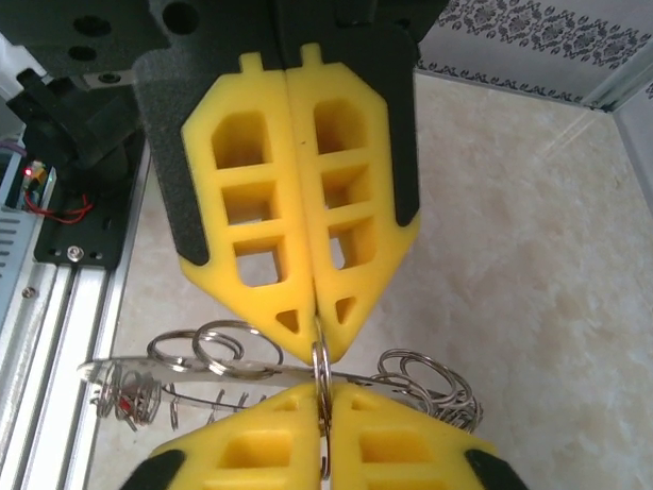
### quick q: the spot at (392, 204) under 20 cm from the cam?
Yes

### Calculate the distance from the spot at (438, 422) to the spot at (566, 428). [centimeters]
My estimate is 47.0 cm.

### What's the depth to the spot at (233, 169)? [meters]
Maybe 0.080 m.

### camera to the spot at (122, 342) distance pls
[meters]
About 0.368 m.

